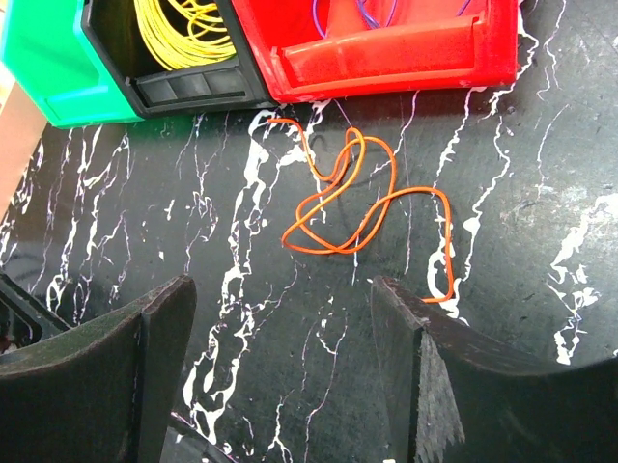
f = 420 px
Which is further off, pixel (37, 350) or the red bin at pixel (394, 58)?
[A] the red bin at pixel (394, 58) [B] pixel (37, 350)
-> A
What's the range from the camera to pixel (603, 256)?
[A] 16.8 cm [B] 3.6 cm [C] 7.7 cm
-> A
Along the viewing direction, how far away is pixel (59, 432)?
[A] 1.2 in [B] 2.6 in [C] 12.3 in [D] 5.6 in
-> B
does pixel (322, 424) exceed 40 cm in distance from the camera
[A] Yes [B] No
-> B
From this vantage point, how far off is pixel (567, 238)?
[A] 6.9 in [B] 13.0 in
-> A
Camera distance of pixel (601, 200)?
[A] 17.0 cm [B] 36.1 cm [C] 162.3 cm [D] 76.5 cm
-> A
